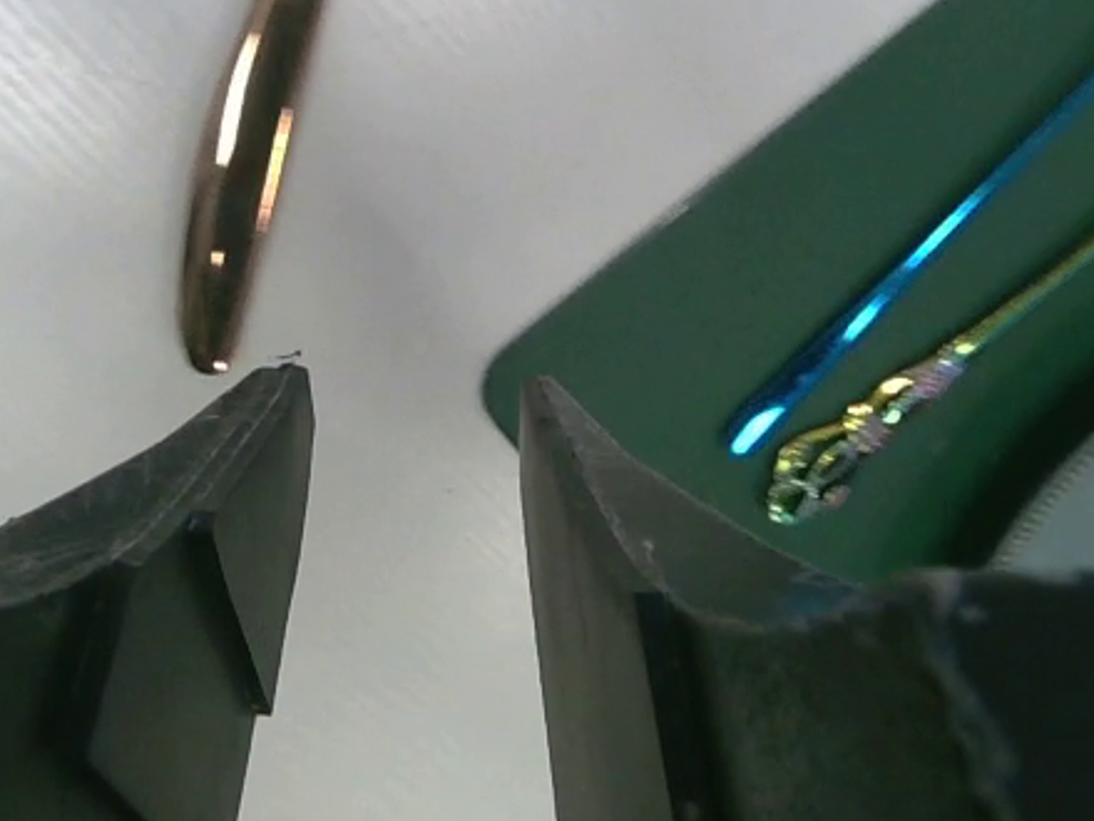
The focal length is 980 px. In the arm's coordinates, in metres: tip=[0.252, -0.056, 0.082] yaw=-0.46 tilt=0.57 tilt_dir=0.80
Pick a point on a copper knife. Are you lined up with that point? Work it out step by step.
Copper knife: pixel (267, 48)
Where the gripper would land: (363, 243)
Gap right in the picture ≈ -0.019 m
Gap up in the picture ≈ 0.043 m
Picture right, in the arm's axes = (cos(yaw), sin(yaw)) = (cos(-0.46), sin(-0.46)) = (0.896, -0.444)
Picture up, in the arm's axes = (-sin(yaw), cos(yaw)) = (0.444, 0.896)
Move = gap right × picture right + gap up × picture up = -0.019 × (0.896, -0.444) + 0.043 × (0.444, 0.896) = (0.002, 0.047) m
New position = tip + move = (0.252, -0.056) + (0.002, 0.047) = (0.254, -0.009) m
Length of the move = √(0.002² + 0.047²) = 0.047 m
Lined up (within 0.02 m)? 0.047 ≥ 0.02, so no
